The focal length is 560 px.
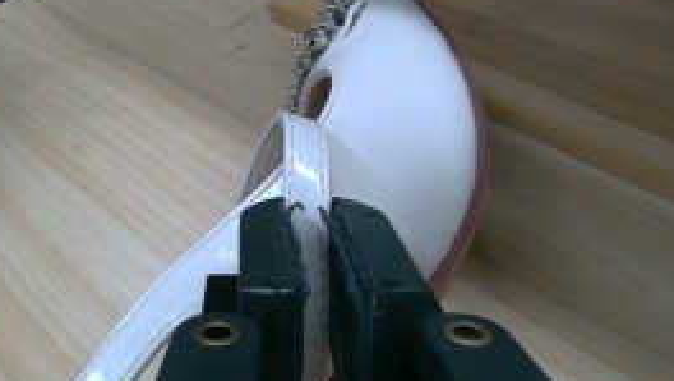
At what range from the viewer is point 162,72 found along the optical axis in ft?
0.925

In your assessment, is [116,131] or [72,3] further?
[72,3]

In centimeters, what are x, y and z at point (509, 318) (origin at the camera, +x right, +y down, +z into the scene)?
(5.5, 4.1, 18.7)

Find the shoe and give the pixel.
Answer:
(396, 95)

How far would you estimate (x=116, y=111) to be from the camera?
0.855 feet

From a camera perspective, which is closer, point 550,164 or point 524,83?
point 550,164

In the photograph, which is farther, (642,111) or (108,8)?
(108,8)

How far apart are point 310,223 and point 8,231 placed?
166mm

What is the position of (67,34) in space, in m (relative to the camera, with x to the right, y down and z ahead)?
(-0.158, -0.092, 0.310)

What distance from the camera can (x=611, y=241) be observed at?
0.684 feet

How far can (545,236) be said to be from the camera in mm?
209

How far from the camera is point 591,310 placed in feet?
0.621

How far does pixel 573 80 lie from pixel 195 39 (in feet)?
0.620

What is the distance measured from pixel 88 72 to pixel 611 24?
26.4 centimetres

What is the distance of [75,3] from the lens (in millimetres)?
334

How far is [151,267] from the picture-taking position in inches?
7.80

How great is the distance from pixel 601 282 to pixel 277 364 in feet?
0.503

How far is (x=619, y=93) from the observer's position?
25.6 centimetres
